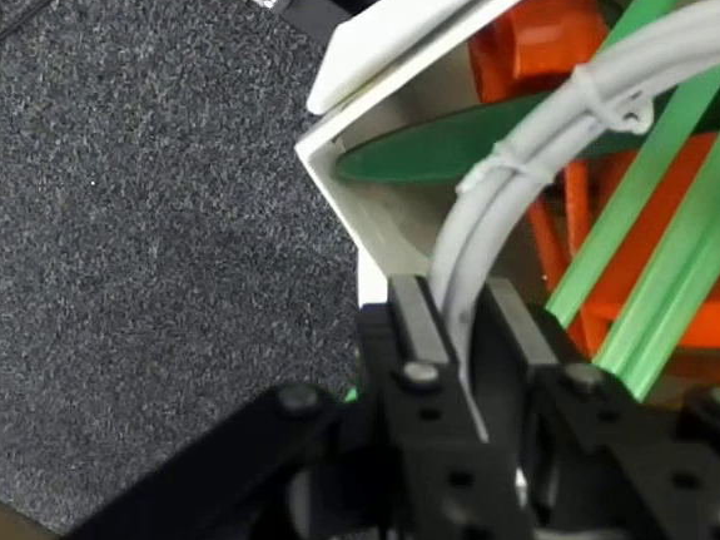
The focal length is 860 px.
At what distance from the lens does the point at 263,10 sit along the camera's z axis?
107.9cm

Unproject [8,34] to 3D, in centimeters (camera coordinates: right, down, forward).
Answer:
(-51.5, -34.5, 119.9)

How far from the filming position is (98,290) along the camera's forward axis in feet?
4.536

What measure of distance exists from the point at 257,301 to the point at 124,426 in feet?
1.357

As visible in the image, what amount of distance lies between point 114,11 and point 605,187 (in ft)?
3.398

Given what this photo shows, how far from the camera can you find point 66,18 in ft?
3.813

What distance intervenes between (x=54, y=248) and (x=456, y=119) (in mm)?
1250

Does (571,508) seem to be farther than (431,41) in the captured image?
No

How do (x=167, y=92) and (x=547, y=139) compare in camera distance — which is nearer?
(x=547, y=139)

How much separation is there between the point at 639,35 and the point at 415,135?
85mm

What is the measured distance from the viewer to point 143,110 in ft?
3.935

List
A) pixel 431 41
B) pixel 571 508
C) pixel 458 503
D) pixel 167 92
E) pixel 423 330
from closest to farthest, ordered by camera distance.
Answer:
pixel 458 503 → pixel 571 508 → pixel 423 330 → pixel 431 41 → pixel 167 92

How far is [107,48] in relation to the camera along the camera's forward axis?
116.6 centimetres

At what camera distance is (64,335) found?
4.764 ft

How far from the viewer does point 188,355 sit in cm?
139.1

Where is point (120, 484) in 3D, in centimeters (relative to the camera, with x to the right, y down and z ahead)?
(-45.0, 40.1, 159.0)

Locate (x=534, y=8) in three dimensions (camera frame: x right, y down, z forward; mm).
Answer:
(46, -70, 230)

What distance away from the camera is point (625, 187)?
0.709 feet

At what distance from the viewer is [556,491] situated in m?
0.125

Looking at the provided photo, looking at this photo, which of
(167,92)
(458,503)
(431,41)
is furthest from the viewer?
(167,92)

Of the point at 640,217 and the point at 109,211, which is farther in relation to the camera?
the point at 109,211

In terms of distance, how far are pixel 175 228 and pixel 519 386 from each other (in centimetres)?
117.9

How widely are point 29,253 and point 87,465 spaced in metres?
0.447
